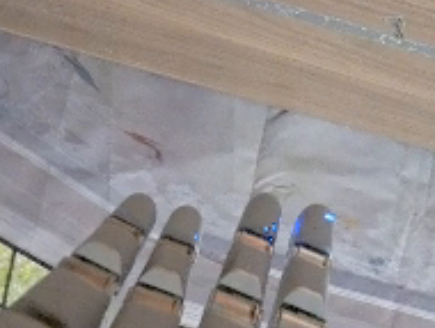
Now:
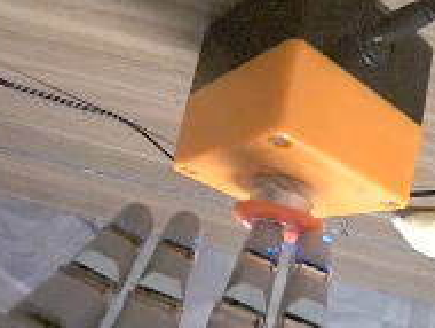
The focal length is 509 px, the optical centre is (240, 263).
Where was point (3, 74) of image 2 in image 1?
out of view
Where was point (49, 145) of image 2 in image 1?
out of view
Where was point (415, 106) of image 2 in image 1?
out of view
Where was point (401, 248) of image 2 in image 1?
out of view
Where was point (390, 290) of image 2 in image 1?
[415, 139]
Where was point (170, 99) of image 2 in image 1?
out of view
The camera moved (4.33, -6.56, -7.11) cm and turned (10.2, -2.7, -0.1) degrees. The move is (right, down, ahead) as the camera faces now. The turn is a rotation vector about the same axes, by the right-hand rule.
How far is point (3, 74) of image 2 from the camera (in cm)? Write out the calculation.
Same point in image 1: out of view, so can't triangulate
Estimated depth ~ 33.8 cm
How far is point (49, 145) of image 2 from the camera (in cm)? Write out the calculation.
Same point in image 1: out of view, so can't triangulate
Estimated depth ~ 46.5 cm
